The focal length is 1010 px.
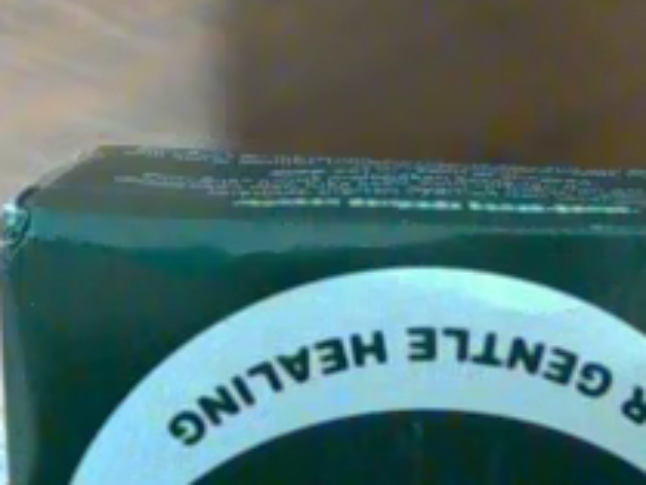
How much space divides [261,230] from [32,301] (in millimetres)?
16

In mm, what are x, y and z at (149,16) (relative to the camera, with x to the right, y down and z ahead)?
(-19, -25, 113)

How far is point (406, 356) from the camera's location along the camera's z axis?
0.227ft

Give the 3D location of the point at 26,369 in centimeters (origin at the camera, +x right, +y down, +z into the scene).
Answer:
(-2.0, 0.9, 7.2)

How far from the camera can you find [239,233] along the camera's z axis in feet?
0.227

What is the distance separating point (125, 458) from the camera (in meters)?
0.072

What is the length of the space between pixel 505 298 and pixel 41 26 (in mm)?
71

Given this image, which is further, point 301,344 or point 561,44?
point 561,44

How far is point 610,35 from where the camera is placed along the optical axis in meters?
0.104

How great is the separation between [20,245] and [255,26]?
4.9 centimetres

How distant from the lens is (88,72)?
11.6 centimetres

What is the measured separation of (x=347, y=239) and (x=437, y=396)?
0.013m

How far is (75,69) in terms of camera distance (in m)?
0.116

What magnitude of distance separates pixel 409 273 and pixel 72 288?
0.075 ft

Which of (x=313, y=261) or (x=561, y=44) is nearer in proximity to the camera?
(x=313, y=261)

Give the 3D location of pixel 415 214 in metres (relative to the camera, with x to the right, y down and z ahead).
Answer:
(0.007, -0.002, 0.070)

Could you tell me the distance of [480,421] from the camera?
7.0 centimetres

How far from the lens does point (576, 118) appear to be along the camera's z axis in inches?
4.18

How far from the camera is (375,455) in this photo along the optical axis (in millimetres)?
71
